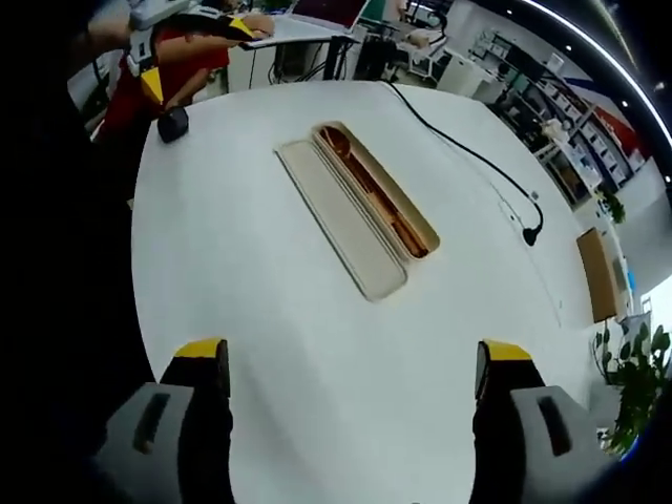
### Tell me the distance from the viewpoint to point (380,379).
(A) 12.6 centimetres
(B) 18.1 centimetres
B

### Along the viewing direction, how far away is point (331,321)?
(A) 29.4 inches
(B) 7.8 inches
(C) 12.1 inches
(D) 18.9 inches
B

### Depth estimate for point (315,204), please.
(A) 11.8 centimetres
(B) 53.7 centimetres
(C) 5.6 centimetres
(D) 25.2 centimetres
D

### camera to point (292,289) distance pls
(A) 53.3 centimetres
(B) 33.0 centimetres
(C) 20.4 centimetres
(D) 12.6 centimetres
C

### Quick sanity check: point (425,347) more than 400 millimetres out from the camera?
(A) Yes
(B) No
B

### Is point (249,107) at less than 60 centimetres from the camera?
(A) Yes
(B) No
A

